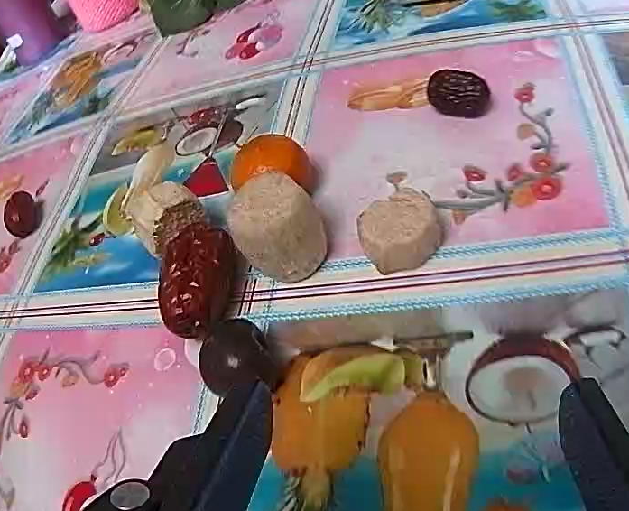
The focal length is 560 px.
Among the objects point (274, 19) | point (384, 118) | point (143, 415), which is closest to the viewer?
point (143, 415)

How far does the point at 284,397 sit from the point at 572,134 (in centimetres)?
15.0

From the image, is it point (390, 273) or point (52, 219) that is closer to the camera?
point (390, 273)

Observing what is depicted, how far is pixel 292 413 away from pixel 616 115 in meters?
0.17

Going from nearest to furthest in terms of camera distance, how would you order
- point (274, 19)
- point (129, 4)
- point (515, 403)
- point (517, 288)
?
point (515, 403)
point (517, 288)
point (274, 19)
point (129, 4)

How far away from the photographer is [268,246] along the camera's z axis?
18.7cm

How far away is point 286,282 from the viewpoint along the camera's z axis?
8.04 inches

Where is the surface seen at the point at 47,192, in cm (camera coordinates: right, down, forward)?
(-17.0, -3.7, 32.0)

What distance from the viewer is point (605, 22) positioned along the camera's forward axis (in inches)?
9.46

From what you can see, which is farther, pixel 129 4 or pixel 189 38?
pixel 129 4

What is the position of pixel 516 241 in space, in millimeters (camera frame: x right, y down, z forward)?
(69, -5, 181)

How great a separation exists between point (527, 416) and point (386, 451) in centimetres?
4.2

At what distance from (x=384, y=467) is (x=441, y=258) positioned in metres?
0.07

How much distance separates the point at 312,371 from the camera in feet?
0.58

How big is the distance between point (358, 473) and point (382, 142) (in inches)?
5.59

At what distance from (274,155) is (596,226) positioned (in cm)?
12.5

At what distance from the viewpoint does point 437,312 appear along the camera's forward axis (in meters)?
0.17

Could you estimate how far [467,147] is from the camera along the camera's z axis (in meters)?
0.22

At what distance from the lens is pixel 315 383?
175 millimetres

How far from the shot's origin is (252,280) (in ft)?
0.70

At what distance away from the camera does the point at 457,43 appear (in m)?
0.27

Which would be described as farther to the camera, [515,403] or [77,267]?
[77,267]

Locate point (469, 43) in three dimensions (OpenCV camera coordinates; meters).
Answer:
(0.077, -0.109, 0.262)
